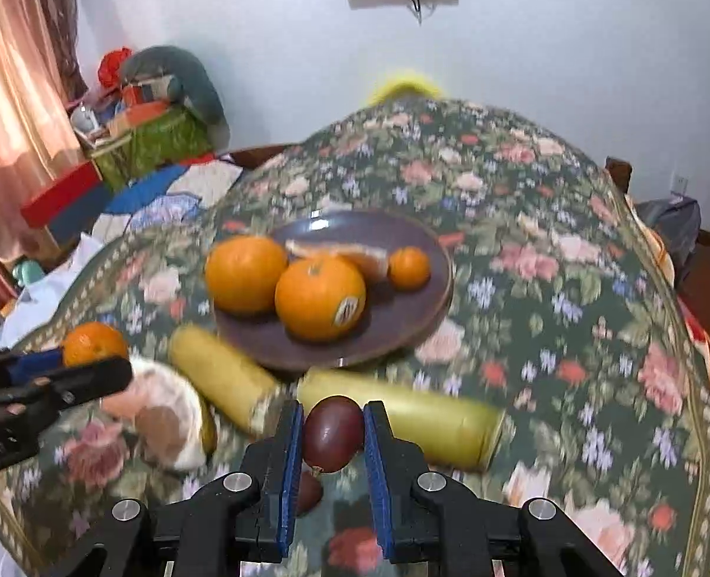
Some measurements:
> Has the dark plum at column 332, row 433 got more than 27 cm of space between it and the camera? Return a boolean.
False
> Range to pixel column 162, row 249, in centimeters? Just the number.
36.2
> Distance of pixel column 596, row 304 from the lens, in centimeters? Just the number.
25.6
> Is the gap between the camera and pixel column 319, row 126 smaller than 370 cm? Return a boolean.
True
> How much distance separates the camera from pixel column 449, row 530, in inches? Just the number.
2.3
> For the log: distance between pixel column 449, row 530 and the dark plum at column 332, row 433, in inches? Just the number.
2.4
